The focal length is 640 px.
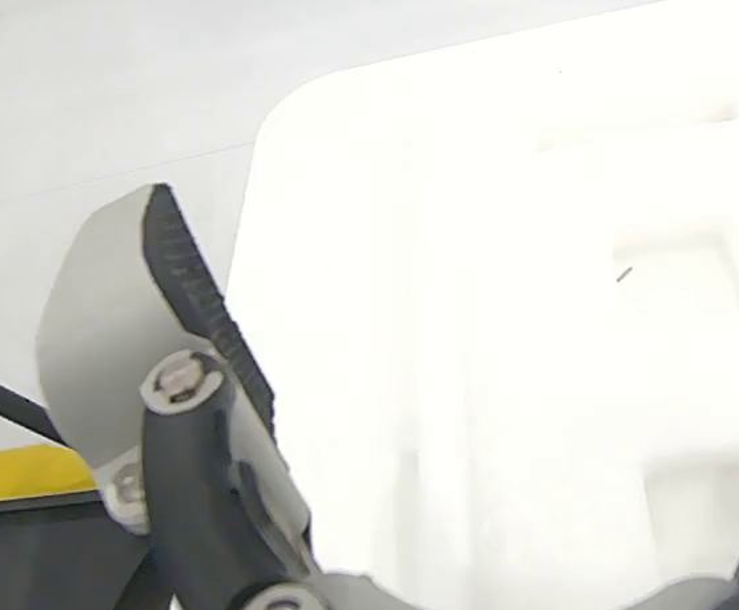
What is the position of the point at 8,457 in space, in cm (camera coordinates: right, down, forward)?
(-57.3, 24.0, 120.3)

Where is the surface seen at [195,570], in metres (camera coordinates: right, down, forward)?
(-0.018, 0.029, 0.079)

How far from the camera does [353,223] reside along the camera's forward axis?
32.4 centimetres

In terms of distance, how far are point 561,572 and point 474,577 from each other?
25mm

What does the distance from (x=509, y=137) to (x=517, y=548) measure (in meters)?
0.17

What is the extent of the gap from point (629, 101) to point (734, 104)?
1.82 inches

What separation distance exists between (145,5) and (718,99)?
2036 mm

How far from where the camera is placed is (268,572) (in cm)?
7.7

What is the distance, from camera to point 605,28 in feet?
0.96

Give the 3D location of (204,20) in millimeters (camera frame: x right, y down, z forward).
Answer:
(-456, -776, 1787)

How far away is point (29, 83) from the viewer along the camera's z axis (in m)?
1.93

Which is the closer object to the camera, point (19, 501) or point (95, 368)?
point (95, 368)

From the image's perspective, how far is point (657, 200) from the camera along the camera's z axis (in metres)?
0.23

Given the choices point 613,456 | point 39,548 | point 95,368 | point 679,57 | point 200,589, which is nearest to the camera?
point 200,589

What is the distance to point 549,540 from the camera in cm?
18.9

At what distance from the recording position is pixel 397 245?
0.993 ft

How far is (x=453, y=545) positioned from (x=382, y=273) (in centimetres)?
13.5

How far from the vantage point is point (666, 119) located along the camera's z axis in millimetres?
252

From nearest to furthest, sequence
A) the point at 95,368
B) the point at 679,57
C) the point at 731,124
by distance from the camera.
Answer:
the point at 95,368
the point at 731,124
the point at 679,57

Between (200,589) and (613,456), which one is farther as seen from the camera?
(613,456)

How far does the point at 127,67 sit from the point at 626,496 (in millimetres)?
1892

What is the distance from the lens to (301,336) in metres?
0.30

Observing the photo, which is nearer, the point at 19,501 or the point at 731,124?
the point at 731,124
